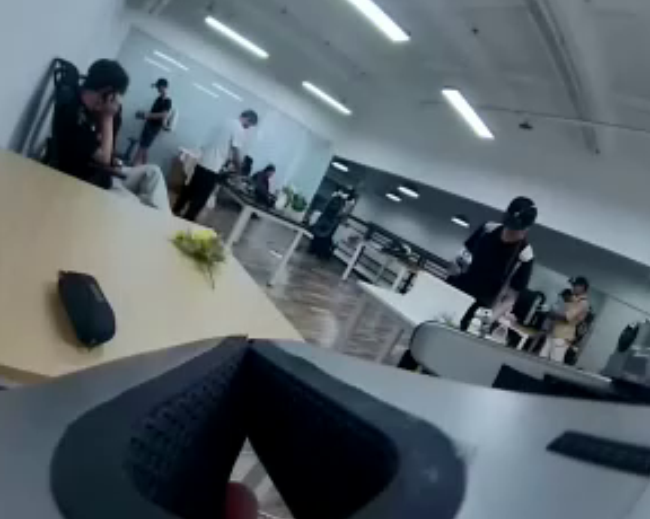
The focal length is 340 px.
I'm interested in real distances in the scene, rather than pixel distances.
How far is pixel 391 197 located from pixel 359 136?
117.3 cm

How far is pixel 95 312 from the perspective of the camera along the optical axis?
45.9 centimetres

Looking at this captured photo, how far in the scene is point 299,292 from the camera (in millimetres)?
3932

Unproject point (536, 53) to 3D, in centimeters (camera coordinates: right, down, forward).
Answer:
(232.1, -196.1, 301.5)

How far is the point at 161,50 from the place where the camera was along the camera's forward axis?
397.4 centimetres

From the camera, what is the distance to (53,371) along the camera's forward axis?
0.367 meters

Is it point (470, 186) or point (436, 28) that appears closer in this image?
point (436, 28)

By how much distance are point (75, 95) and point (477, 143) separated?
5.257 metres

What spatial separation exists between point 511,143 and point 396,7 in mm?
2652

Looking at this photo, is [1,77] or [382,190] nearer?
[1,77]

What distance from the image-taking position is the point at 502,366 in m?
0.162

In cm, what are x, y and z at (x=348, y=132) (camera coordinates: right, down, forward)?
(43.1, -199.6, 525.0)

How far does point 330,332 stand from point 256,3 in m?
4.756

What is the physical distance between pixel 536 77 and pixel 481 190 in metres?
1.845

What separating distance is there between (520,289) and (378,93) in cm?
426.6

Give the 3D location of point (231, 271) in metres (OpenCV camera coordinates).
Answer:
(-0.301, 0.047, 1.104)

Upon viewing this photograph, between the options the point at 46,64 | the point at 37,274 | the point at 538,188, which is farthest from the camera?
the point at 538,188

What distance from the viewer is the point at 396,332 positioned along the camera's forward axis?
2.391 m

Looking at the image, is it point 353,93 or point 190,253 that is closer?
point 190,253

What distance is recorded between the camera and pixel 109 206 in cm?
99.5

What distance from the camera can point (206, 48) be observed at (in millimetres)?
4189

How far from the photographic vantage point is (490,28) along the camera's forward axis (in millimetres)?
2988

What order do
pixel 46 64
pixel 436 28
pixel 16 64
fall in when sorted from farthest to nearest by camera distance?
pixel 436 28 > pixel 46 64 > pixel 16 64
